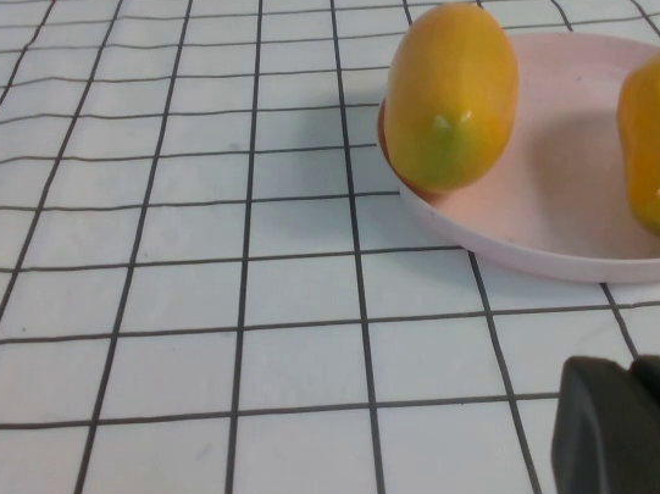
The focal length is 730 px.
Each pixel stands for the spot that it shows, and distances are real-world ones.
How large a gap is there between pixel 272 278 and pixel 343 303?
0.033 metres

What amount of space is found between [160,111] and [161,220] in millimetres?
97

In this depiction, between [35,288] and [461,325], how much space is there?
17.7cm

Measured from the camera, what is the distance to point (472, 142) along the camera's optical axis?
0.289 m

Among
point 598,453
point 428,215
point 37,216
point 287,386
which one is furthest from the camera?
point 37,216

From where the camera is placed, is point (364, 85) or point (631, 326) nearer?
point (631, 326)

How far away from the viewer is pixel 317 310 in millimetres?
292

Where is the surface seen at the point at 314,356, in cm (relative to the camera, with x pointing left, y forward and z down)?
(0.6, 27.5, 4.1)

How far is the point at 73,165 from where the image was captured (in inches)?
14.91

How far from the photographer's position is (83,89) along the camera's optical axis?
17.18 inches

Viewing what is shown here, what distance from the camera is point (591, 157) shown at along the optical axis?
348 millimetres

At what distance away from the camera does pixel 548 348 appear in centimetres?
27.0

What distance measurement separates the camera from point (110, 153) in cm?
38.5

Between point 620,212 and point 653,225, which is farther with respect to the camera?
point 620,212

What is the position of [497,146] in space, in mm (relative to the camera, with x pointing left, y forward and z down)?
(-68, 299, -41)

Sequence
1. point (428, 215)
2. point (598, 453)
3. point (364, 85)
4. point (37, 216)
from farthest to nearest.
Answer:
point (364, 85)
point (37, 216)
point (428, 215)
point (598, 453)

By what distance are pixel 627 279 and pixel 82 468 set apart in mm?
208

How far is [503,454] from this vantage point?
0.784ft

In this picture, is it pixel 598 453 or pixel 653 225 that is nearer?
pixel 598 453

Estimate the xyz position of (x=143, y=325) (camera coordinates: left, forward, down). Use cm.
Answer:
(7.4, 29.3, 3.1)

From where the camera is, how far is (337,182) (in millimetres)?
353

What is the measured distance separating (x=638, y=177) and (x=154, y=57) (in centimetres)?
30.0

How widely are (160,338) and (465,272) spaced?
0.410 ft
